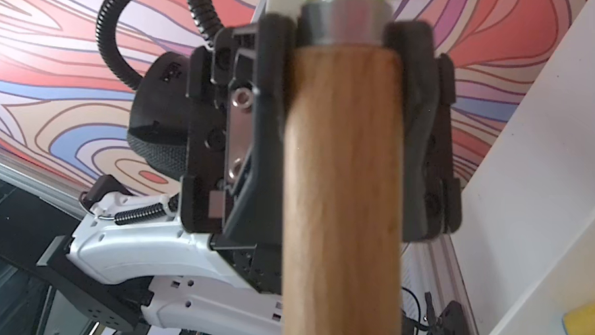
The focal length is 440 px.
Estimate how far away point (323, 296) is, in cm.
7.7
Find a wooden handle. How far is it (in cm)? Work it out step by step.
Location: (340, 193)
Edge pixels: (282, 249), (400, 251)
Span in pixels = sqrt((400 - 282)^2 + (251 - 249)^2) = 118 px
True span ≈ 2.1 cm
Depth = focal length * true span / span in pixels = 440 * 2.1 / 118 = 7.8 cm
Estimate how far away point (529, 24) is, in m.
0.640
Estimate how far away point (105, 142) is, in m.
0.732
